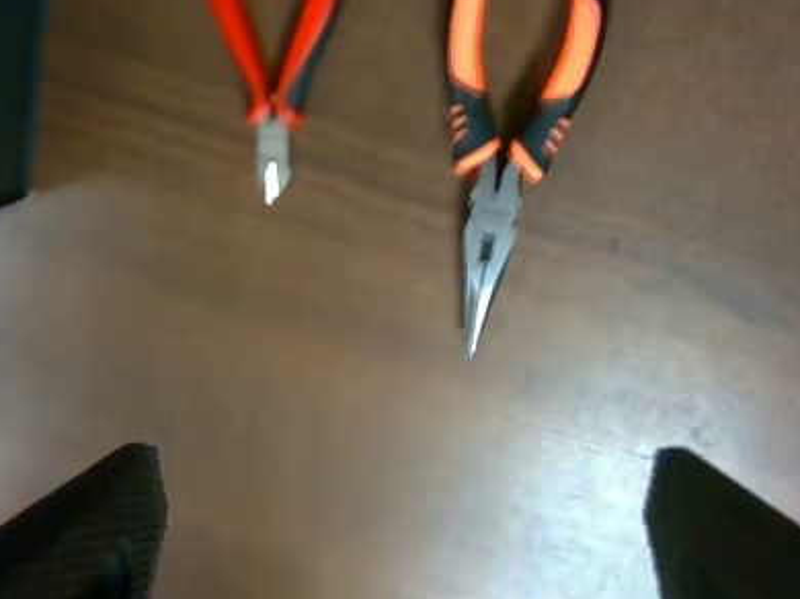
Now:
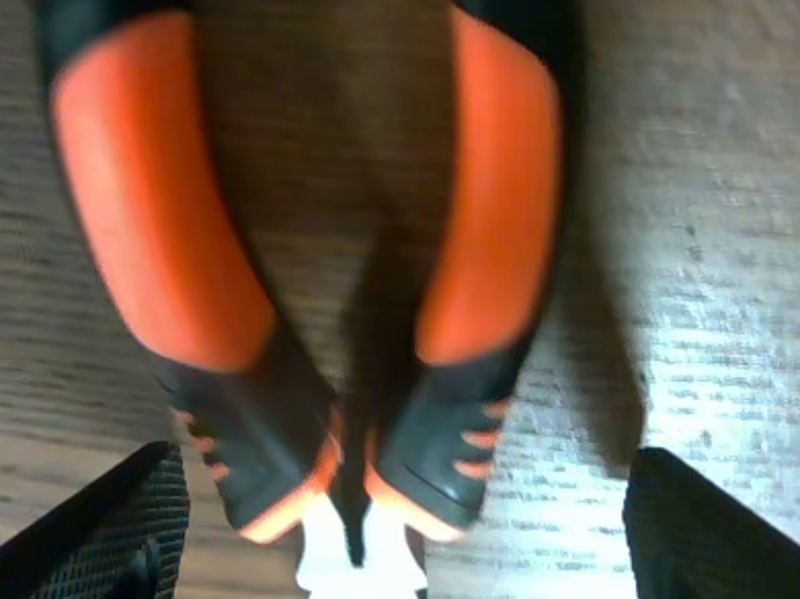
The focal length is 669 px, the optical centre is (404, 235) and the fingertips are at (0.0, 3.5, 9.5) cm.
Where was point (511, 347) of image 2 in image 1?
[575, 95]
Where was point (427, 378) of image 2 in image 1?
[542, 110]
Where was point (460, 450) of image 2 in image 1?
[549, 136]
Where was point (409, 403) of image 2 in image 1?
[532, 121]
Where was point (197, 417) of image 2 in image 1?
[464, 107]
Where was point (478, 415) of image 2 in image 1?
[558, 122]
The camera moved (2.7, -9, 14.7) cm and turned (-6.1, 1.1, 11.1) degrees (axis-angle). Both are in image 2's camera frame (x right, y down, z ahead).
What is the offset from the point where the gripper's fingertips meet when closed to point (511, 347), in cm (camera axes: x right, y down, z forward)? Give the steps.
In image 1: (575, 95)
Lens distortion: small
With the camera's turn undone = (575, 95) rotated by (6.1, -1.1, -11.1) degrees = (529, -10)
Shift in y = -10 − 347 = -357 px
Pixels from centre = -10 − 235 = -245 px
Depth = (focal length × move down − pixels from centre × move ahead) / shift = (669 × (-9) − (-245) × 14.7) / (-357) = (-6021 − (-3601.5)) / (-357) = -2419.5 / (-357) = 6.8 cm
Right of the camera = (x − centre x) × depth / focal length = (511 − 404) × 6.8 / 669 = 1.1 cm
Down from the camera = (y − centre y) × depth / focal length = (347 − 235) × 6.8 / 669 = 1.1 cm
From the fingertips = (right, down, depth) − fingertips = (1.1, 1.1, 6.8) − (0.0, 3.5, 9.5) = (1.1, -2.4, -2.7) cm
Would closing now pinch that exact spot? no
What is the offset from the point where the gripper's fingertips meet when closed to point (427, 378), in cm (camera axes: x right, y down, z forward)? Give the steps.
In image 1: (542, 110)
Lens distortion: small
With the camera's turn undone = (542, 110) rotated by (6.1, -1.1, -11.1) degrees = (498, 12)
Shift in y = 12 − 378 = -366 px
Pixels from centre = 12 − 235 = -223 px
Depth = (focal length × move down − pixels from centre × move ahead) / shift = (669 × (-9) − (-223) × 14.7) / (-366) = (-6021 − (-3278.1)) / (-366) = -2742.9 / (-366) = 7.5 cm
Right of the camera = (x − centre x) × depth / focal length = (427 − 404) × 7.5 / 669 = 0.3 cm
Down from the camera = (y − centre y) × depth / focal length = (378 − 235) × 7.5 / 669 = 1.6 cm
From the fingertips = (right, down, depth) − fingertips = (0.3, 1.6, 7.5) − (0.0, 3.5, 9.5) = (0.3, -1.9, -2.0) cm
Would closing now pinch that exact spot? no
